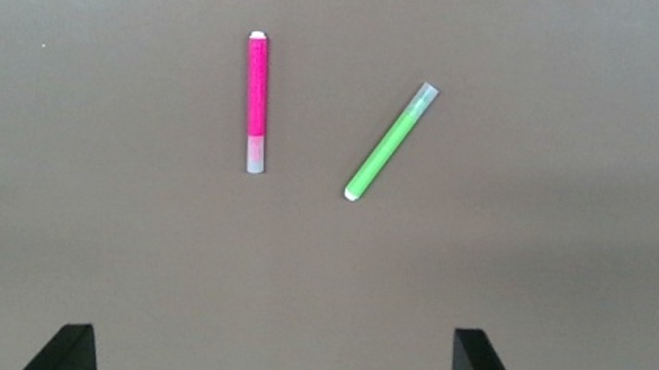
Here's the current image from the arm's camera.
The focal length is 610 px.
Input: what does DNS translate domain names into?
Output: IP addresses
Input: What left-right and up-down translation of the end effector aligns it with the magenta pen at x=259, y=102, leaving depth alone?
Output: Roughly 4.3 cm to the left and 3.1 cm up.
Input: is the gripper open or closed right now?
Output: Open
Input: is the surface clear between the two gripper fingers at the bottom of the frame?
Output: Yes, it's clear
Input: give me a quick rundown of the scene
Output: Two markers, one pink and one green, lie apart on a plain grayish-brown surface. The pink one is upright in the frame and the green one is tilted diagonally. Two dark gripper fingertips show at the bottom edge.
